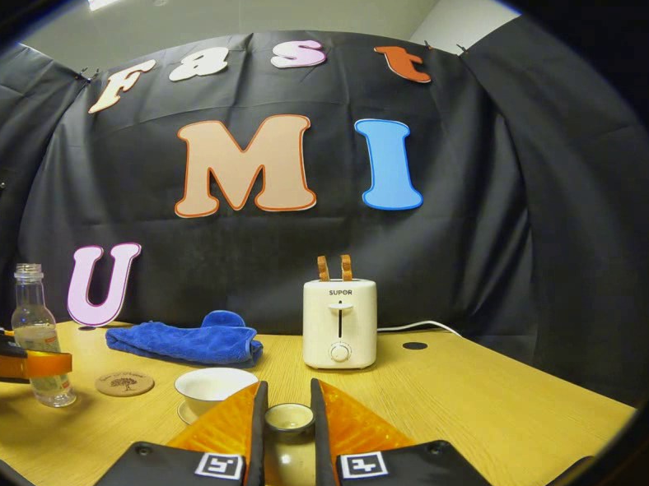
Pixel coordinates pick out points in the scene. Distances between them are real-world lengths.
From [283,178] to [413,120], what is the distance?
0.464m

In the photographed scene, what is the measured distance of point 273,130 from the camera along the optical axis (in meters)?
0.695

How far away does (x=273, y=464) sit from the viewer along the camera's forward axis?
2.54 inches

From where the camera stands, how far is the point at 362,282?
1.388ft

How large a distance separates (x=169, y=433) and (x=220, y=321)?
387 millimetres

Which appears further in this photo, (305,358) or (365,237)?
(365,237)

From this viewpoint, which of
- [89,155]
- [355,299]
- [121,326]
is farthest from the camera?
[89,155]

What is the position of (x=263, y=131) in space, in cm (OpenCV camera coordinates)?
(-16.6, -36.9, 69.2)

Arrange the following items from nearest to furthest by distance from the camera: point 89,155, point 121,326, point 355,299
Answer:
point 355,299, point 121,326, point 89,155

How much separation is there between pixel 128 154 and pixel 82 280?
0.506m

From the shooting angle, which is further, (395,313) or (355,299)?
(395,313)

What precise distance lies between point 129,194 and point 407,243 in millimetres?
830

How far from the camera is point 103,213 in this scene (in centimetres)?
64.2

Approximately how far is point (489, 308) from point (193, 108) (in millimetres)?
1124

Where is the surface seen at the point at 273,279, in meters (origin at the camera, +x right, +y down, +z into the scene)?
(-0.137, 0.109, 0.690)

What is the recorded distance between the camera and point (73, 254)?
620mm

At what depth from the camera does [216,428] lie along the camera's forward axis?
0.234ft

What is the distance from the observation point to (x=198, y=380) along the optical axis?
22.3 centimetres

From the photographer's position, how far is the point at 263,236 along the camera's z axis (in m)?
0.679

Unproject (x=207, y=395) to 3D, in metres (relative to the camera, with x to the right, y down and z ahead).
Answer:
(-0.113, 0.170, 0.202)

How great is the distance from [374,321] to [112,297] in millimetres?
714

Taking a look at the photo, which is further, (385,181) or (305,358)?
(385,181)

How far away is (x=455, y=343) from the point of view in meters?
0.514
